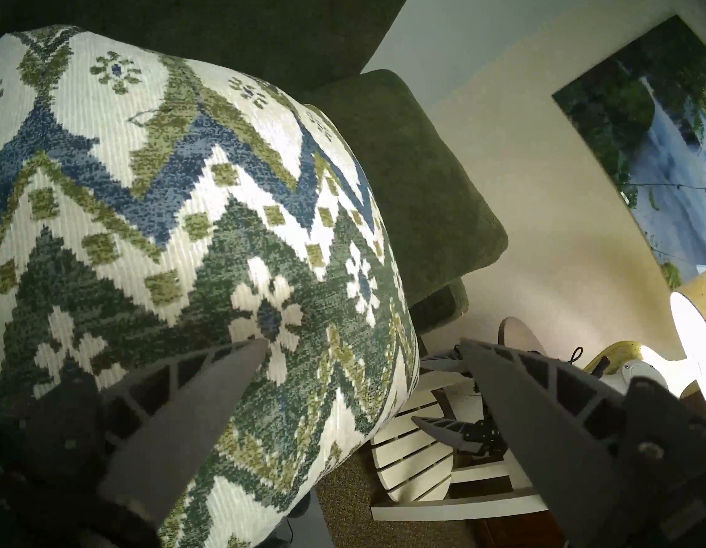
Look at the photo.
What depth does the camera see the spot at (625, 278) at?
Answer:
Roughly 105.0 cm
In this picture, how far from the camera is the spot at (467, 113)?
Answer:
Roughly 143.9 cm
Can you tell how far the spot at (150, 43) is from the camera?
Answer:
Roughly 38.9 cm
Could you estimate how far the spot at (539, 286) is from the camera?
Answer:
Roughly 127.8 cm
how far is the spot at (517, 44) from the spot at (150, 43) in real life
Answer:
Roughly 159.7 cm
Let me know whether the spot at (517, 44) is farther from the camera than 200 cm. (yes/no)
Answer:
No
